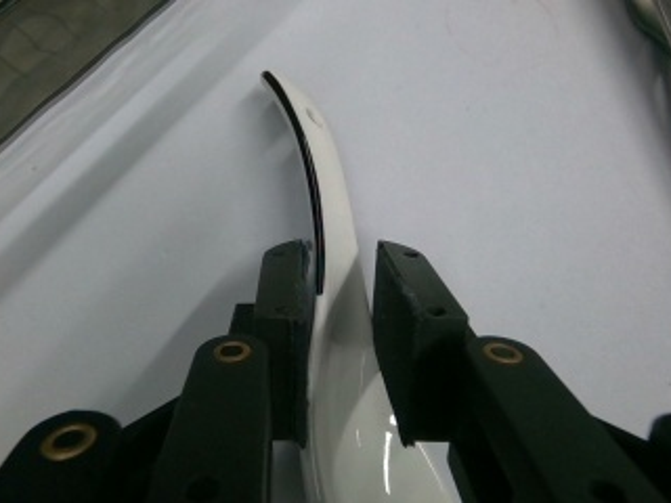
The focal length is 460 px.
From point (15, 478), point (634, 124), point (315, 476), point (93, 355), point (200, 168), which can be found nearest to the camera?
point (15, 478)

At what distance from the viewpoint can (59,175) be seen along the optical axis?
118 mm

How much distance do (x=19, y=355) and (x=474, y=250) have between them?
11.9 cm

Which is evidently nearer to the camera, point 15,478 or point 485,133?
point 15,478

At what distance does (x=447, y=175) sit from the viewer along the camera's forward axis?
13.6 centimetres

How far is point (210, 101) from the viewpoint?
0.433 feet

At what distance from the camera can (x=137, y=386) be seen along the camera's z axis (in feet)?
0.34

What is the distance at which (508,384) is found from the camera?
0.06 m

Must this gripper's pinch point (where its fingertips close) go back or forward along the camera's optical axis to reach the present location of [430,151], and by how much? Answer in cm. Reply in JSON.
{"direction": "forward", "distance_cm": 2.3}

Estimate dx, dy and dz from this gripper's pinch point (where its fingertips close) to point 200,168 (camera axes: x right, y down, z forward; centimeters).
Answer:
(-3.8, -3.1, 1.1)

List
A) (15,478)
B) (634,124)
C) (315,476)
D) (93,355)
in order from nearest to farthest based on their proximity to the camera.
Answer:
(15,478), (315,476), (93,355), (634,124)

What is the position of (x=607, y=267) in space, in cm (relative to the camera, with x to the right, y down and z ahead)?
(7.6, 0.4, 13.3)

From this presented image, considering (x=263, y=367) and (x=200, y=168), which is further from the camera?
(x=200, y=168)

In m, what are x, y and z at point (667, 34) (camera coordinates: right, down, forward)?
(0.102, -0.067, 0.148)

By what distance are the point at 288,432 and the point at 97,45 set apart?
4.68 inches

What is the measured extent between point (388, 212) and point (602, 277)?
62 millimetres

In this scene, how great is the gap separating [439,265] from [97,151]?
0.10 meters

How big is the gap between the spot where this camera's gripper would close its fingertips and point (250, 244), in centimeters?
2.6

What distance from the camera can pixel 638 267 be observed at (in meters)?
0.13

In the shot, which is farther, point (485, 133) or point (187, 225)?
point (485, 133)

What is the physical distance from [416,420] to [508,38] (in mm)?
135

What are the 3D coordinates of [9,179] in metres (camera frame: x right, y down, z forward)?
(-0.088, -0.019, 0.115)

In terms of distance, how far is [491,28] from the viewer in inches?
6.19

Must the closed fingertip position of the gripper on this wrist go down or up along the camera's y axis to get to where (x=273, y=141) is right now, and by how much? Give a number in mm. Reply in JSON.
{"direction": "up", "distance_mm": 39}

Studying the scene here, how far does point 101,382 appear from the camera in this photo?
4.04 inches

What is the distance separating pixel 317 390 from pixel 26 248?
0.274ft

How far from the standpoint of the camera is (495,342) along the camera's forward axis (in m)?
0.07
